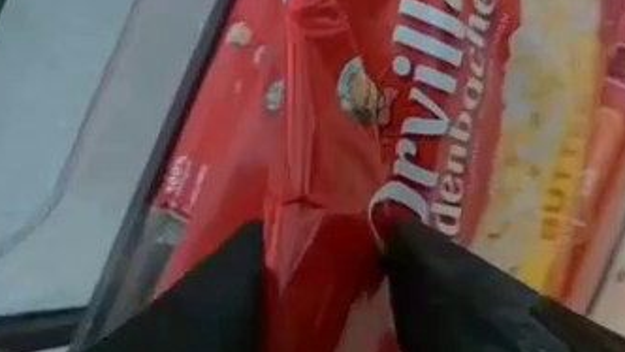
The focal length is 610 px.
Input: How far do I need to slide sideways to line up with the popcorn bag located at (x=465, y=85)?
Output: right: 24 millimeters
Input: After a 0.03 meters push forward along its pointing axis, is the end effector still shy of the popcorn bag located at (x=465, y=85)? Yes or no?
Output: no
